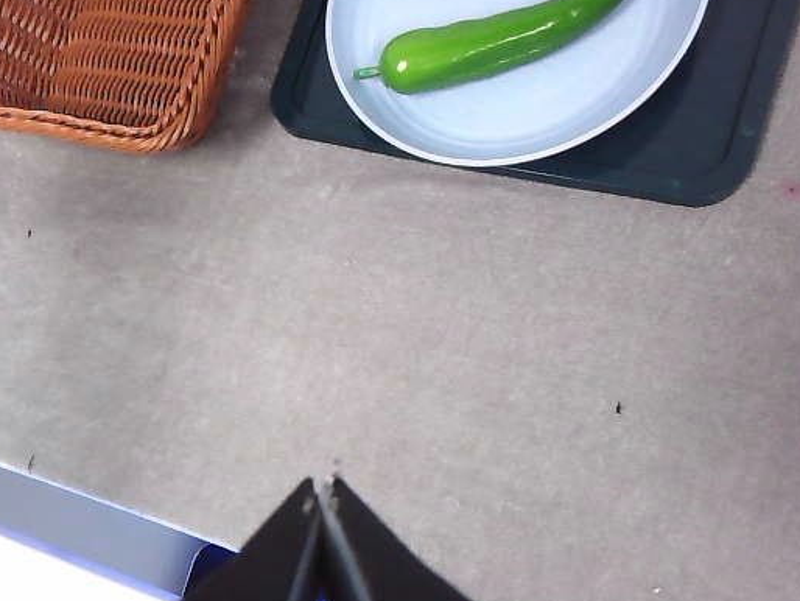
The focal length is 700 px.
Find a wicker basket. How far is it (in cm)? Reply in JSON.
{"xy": [108, 67], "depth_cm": 47.9}
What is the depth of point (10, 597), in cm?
44.1
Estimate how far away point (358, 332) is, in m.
0.395
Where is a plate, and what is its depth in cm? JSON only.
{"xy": [539, 109], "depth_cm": 38.1}
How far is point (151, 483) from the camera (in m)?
0.418
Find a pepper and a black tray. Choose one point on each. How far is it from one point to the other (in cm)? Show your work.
Pepper: at (484, 47), depth ≈ 37.0 cm
Black tray: at (685, 148), depth ≈ 35.7 cm
Difference across the image ≈ 11.4 cm
Depth difference = 37.0 − 35.7 = 1.3 cm
Straight-line distance = √(difference across the image² + depth difference²) = √(11.4² + 1.3²) = 11.5 cm
